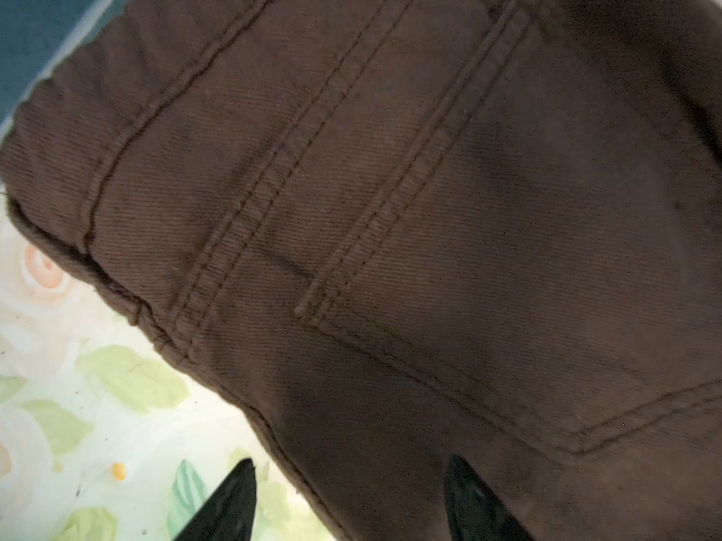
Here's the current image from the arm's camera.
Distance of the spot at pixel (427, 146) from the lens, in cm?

11.1

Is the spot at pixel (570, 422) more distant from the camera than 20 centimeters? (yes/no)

no

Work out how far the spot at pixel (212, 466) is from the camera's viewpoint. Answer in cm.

12.9

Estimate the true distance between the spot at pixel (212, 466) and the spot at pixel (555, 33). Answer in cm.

21.4

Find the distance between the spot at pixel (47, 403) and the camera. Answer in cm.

13.1

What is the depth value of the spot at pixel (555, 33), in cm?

12.1

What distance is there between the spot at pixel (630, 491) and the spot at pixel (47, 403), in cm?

25.1

